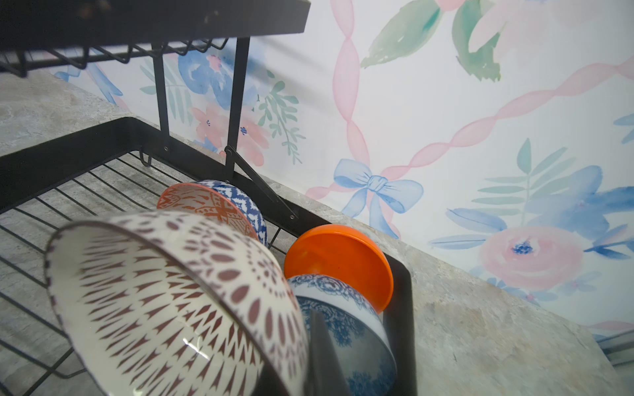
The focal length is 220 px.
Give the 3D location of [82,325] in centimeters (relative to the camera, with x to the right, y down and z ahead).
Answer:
(-10.0, 5.5, 10.2)

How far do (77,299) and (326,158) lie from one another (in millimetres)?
322

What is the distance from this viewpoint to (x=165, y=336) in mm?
122

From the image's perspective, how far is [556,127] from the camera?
26.6 cm

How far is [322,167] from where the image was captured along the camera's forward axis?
0.379 m

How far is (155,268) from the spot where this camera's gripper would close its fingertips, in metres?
0.079

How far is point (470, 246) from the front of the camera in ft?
1.252

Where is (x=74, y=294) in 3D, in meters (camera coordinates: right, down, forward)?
(-0.098, 0.039, 0.096)

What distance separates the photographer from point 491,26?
0.774ft

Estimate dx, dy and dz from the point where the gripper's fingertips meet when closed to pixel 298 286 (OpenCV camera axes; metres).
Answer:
(0.000, 0.010, 0.068)

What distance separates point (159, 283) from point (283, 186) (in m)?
0.298

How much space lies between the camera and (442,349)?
287 mm

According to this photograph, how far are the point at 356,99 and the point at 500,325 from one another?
0.392m

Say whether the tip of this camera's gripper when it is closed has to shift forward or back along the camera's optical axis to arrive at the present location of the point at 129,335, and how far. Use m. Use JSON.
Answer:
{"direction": "forward", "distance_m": 0.020}

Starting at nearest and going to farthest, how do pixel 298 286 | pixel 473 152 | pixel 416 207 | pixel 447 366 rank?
pixel 298 286 → pixel 447 366 → pixel 473 152 → pixel 416 207

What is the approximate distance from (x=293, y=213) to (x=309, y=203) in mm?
118

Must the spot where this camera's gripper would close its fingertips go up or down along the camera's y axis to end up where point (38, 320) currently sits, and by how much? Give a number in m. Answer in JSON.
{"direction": "down", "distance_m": 0.046}

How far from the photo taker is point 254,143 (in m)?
0.389

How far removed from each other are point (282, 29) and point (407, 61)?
207 millimetres

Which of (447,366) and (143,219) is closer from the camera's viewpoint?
(143,219)

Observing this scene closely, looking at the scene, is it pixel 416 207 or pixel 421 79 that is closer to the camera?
pixel 421 79

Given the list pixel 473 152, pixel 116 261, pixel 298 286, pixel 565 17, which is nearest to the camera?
pixel 116 261

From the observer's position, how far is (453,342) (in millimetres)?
299

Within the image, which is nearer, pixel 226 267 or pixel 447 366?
pixel 226 267

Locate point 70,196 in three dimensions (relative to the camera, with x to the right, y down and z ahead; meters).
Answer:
(-0.278, -0.002, 0.269)

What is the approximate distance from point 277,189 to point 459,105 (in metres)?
0.286

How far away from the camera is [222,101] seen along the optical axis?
0.364 meters
